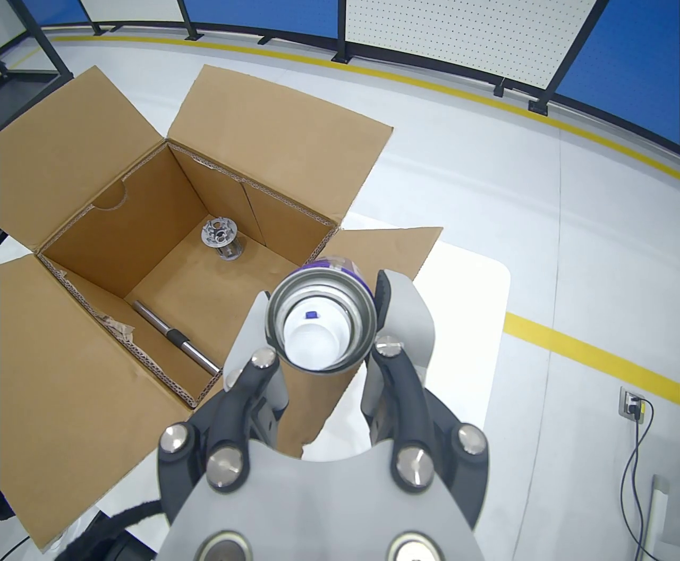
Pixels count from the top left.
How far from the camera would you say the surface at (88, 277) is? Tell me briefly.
It's about 37.0 cm away.
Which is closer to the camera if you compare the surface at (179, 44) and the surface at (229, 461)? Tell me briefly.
Going with the surface at (229, 461).
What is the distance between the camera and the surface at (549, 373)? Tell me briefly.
I'd estimate 92.9 cm.
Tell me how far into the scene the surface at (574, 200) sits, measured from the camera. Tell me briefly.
Roughly 129.6 cm from the viewpoint.
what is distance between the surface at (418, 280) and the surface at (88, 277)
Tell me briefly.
They're about 50.7 cm apart.
